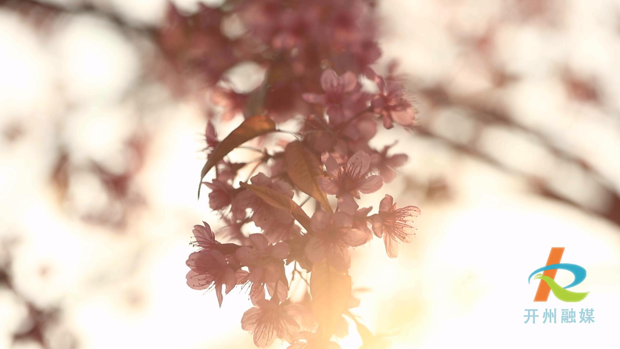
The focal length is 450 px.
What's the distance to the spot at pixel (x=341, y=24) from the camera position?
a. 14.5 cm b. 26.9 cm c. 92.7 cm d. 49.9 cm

b.

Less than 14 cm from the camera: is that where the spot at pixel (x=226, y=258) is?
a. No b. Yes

a.

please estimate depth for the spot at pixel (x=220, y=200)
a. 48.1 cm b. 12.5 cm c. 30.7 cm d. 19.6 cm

d.

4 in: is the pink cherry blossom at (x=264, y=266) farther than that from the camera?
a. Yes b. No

a.

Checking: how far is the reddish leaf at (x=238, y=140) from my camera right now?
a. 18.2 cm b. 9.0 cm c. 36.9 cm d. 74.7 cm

a.

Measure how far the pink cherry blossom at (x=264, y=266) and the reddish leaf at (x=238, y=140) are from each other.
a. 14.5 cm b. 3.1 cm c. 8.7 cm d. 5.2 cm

d.

